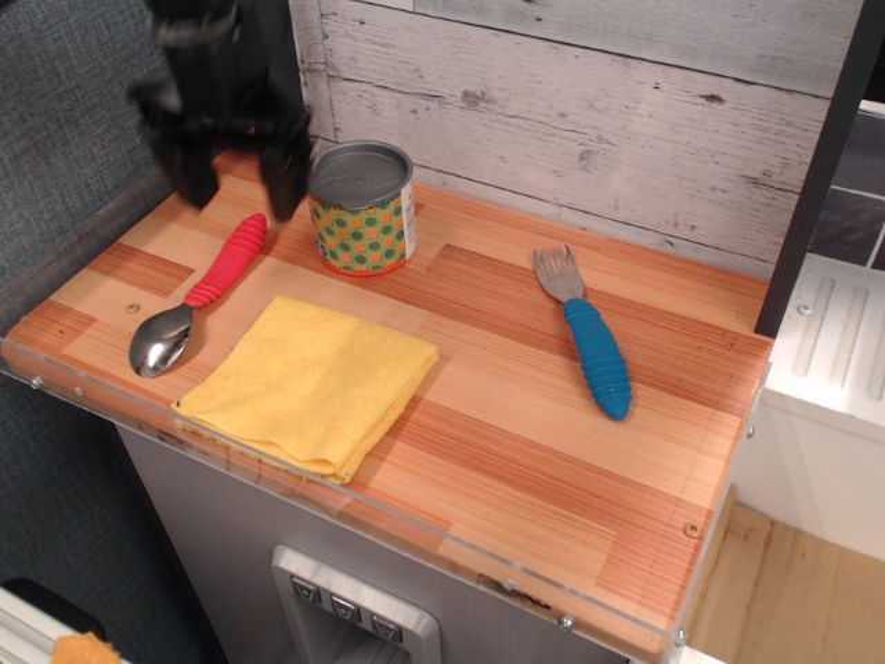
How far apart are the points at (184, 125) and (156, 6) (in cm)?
7.8
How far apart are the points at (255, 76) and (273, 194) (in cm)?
6.0
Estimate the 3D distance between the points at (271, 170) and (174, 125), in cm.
6.2
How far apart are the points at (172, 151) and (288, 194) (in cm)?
6.5
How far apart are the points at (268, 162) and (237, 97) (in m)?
0.034
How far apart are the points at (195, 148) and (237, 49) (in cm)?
7.5
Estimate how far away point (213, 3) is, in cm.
37.8
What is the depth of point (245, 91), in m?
0.421
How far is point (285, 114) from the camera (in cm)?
41.3
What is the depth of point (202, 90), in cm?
40.7
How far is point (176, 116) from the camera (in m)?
0.443
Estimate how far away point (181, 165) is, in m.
0.449
